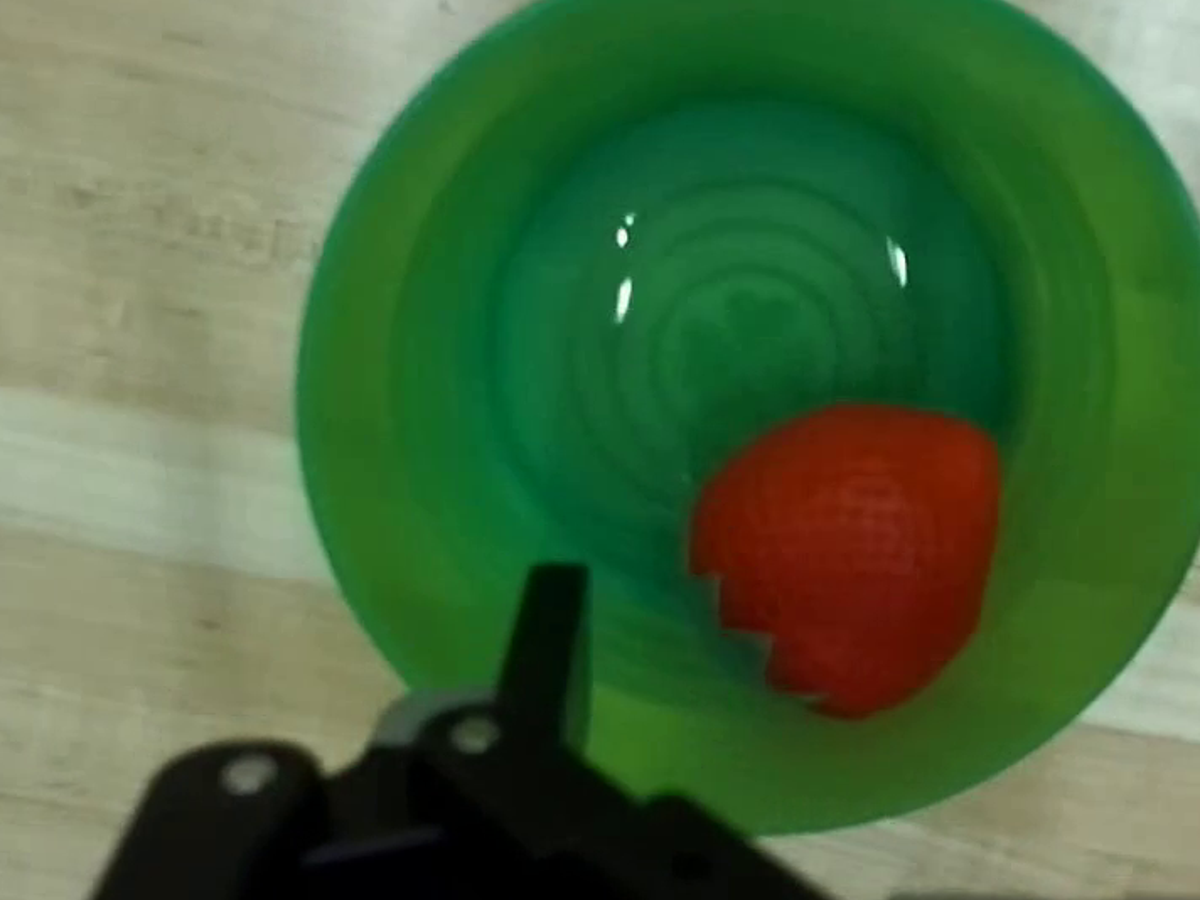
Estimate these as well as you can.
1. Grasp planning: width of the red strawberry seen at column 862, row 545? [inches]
The true width of the red strawberry seen at column 862, row 545 is 1.7in.
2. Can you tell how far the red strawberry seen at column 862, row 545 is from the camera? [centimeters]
The red strawberry seen at column 862, row 545 appears at a camera distance of 16.9cm.
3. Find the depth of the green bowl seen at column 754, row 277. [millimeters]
Looking through the camera, the green bowl seen at column 754, row 277 is about 194mm away.
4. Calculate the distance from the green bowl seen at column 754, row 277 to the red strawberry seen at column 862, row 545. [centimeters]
The 3D distance between the green bowl seen at column 754, row 277 and the red strawberry seen at column 862, row 545 comes to 5.0cm.
